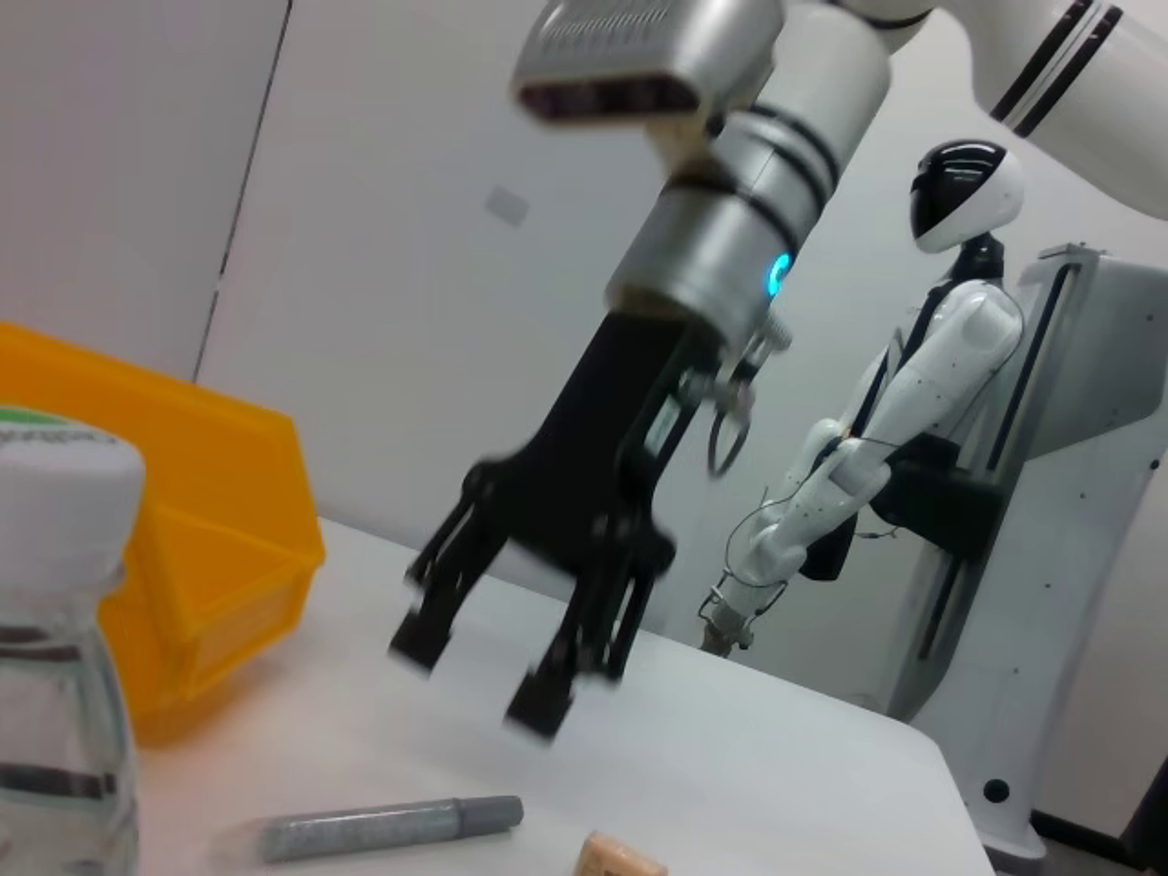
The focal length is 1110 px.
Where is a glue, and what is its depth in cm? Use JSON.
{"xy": [385, 827], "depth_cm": 41.7}
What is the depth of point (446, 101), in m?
0.803
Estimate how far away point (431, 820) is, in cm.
42.8
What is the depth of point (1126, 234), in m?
2.395
